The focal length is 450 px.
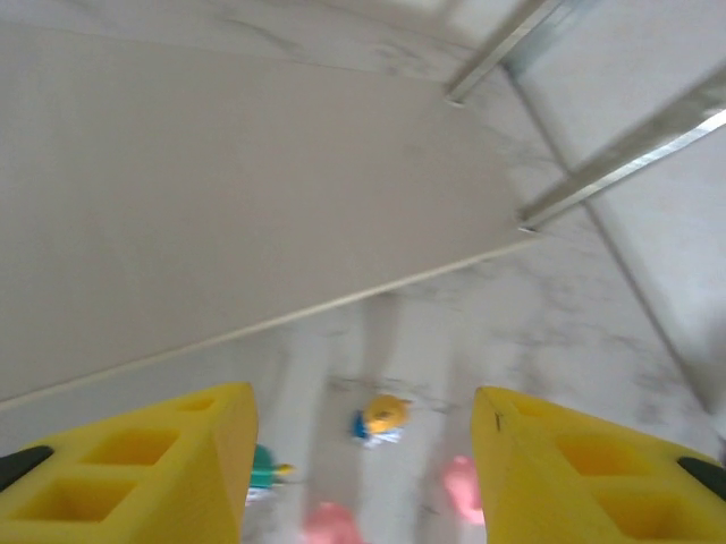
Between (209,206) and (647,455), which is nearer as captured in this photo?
(647,455)

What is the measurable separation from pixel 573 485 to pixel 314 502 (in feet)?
0.835

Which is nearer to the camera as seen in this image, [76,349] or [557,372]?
[76,349]

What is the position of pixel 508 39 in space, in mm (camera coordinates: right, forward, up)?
(139, 415, 218)

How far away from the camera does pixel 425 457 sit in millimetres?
335

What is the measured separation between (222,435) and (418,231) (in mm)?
284

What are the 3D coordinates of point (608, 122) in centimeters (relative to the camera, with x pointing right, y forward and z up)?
(40.2, 71.7, 24.0)

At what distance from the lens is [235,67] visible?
0.317 meters

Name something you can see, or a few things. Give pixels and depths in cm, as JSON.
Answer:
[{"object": "slim metal legs", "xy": [613, 170], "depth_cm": 37.1}]

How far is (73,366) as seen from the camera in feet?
0.605

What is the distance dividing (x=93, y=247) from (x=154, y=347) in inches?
2.23

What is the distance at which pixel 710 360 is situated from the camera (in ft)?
2.146

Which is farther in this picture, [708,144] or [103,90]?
[708,144]

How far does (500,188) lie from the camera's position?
44.7 centimetres

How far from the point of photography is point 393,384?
348 millimetres

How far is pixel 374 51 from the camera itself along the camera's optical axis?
1.854 ft

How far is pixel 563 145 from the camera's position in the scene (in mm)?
777

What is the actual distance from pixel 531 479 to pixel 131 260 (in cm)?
20.9
